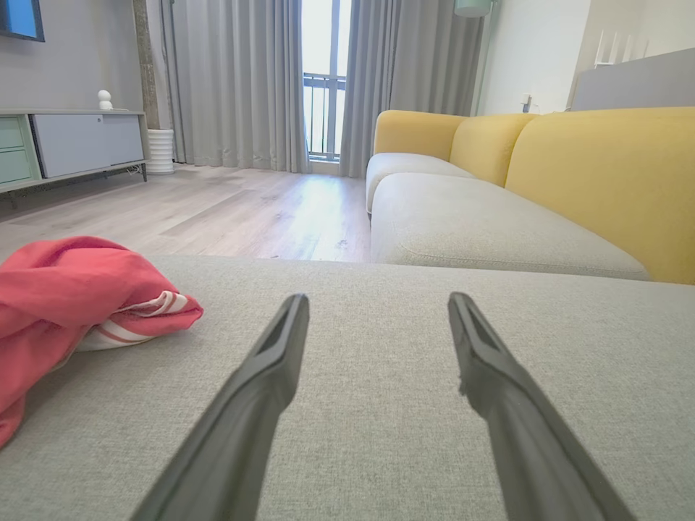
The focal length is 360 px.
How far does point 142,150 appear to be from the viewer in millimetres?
2768

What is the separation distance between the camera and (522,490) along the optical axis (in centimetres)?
5.5

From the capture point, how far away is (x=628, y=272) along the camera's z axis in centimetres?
66.9

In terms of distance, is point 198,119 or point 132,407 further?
point 198,119

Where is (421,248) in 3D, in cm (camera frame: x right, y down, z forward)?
(14.9, -2.4, 69.9)

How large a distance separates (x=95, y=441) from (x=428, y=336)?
0.814 feet

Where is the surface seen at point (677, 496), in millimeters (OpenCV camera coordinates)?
(195, 140, 179)

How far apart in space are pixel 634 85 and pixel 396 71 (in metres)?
2.562

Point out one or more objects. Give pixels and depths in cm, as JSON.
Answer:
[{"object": "TV cabinet", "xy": [22, 149], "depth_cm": 179.9}]

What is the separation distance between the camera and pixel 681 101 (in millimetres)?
1020

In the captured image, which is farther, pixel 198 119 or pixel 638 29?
pixel 198 119

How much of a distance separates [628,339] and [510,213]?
652 millimetres

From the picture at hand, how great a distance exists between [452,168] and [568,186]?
932mm

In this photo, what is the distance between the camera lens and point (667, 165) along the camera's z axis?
716 millimetres

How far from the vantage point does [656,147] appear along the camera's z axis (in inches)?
29.69

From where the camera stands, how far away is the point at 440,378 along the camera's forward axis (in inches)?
10.33

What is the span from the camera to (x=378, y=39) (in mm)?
3375

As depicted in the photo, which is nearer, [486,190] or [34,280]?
[34,280]
